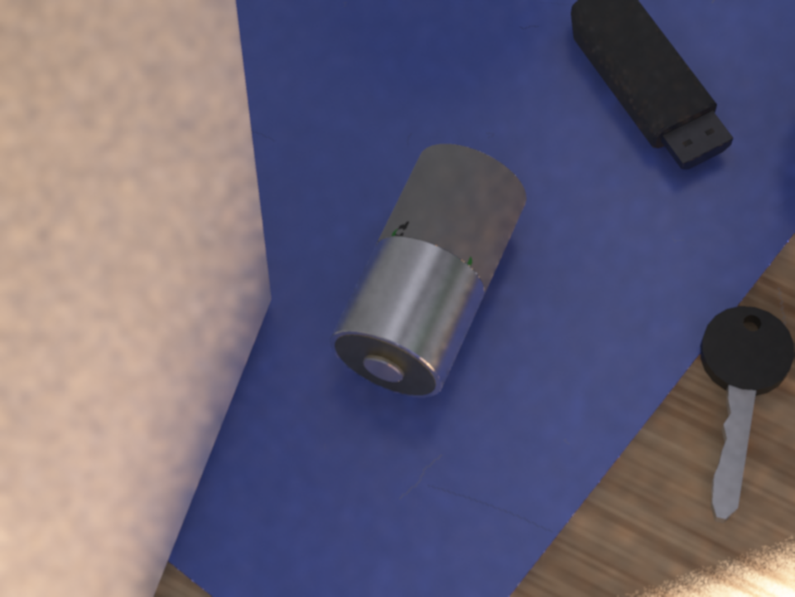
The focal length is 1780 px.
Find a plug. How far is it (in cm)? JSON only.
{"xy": [650, 80], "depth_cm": 41.6}
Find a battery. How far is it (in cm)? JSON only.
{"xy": [429, 270], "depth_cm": 37.4}
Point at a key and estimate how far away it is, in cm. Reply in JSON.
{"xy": [742, 380], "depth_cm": 38.8}
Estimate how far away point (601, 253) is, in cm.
40.6
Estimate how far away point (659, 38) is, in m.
0.42
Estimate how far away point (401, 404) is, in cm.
38.9
